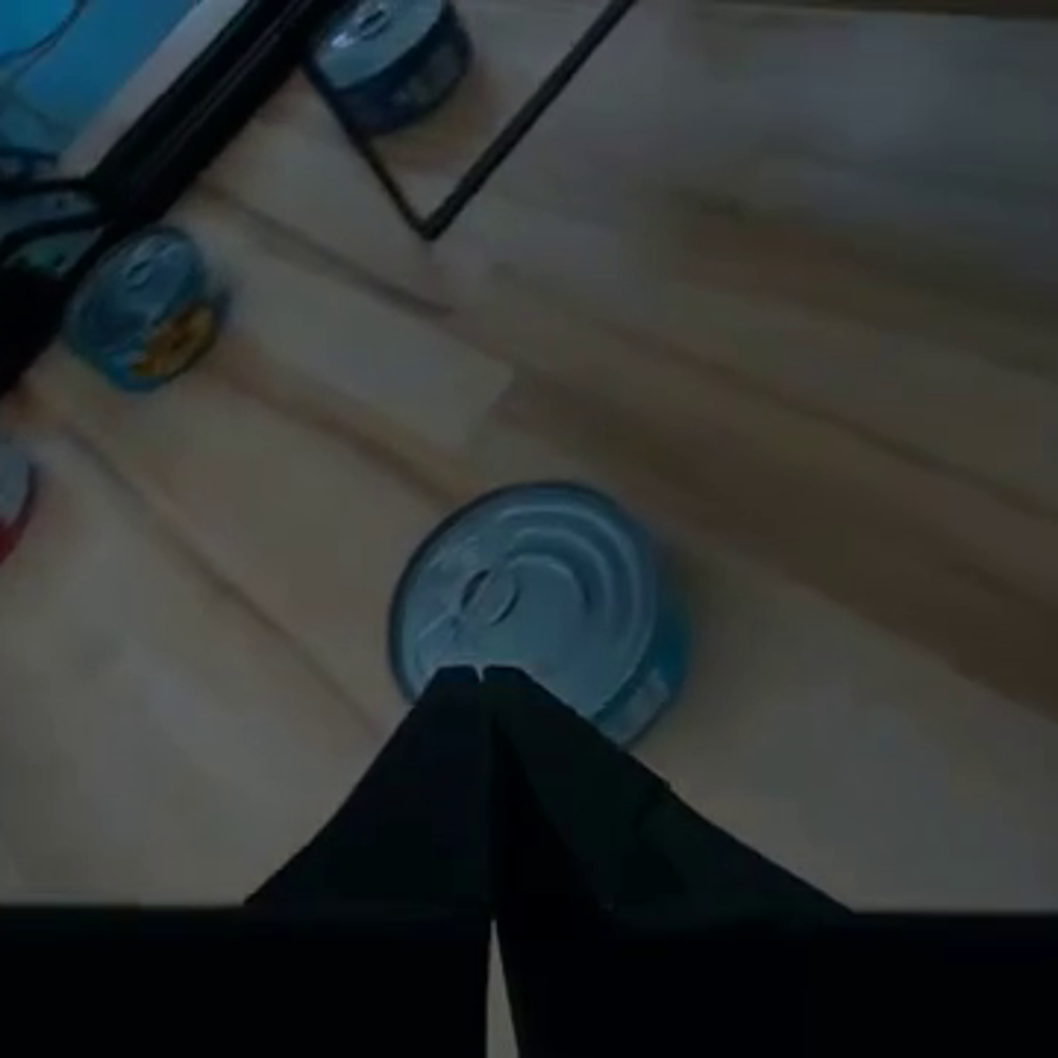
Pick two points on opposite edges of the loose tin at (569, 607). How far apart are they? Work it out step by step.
Actual size ≈ 8.9 cm
Edge pixels: (400, 573), (688, 632)
Size in the image = sqrt((688 - 400)^2 + (632 - 573)^2) = 294 px
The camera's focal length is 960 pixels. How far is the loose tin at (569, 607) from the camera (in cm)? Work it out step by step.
Depth = focal length * actual size / size in the image = 960 * 8.9 / 294 = 29.1 cm
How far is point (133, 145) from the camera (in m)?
0.600
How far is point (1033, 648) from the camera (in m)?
0.235
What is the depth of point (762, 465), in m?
0.297
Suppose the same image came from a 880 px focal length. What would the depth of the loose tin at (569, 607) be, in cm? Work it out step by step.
Depth = focal length * actual size / size in the image = 880 * 8.9 / 294 = 26.6 cm
